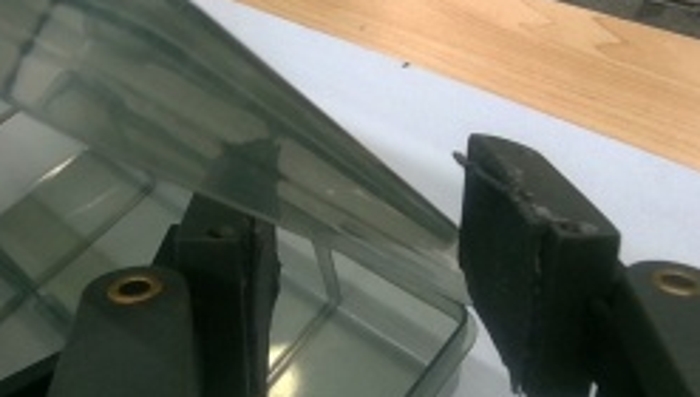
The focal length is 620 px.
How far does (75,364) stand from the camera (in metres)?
0.060

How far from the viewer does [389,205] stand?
9.3 cm

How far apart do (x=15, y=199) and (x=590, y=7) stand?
4.644 feet

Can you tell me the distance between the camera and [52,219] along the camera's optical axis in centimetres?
24.4

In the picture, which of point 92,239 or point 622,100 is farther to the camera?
point 622,100

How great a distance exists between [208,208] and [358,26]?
0.896 feet

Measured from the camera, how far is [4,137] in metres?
0.237

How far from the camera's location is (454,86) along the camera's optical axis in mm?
267

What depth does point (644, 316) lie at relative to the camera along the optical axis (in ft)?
0.225

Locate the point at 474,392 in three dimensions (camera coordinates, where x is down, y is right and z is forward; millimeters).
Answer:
(57, 36, 182)

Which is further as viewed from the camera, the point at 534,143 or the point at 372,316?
the point at 534,143

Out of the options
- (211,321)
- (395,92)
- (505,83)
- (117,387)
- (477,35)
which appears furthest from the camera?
(477,35)

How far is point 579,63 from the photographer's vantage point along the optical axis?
299mm

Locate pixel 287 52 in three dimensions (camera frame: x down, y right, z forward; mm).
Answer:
(-71, -30, 299)

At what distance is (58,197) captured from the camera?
25.2cm

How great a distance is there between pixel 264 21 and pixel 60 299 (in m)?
0.173

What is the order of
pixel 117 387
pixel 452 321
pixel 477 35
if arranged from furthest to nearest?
pixel 477 35, pixel 452 321, pixel 117 387

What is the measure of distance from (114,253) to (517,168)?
17.9 cm

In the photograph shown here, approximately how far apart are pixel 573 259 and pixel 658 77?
0.246 m

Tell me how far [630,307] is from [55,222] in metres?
0.228

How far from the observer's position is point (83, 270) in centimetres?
22.5

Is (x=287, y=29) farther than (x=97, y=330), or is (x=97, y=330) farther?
(x=287, y=29)

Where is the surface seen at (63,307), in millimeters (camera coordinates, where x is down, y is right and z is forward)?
(39, -102, 215)
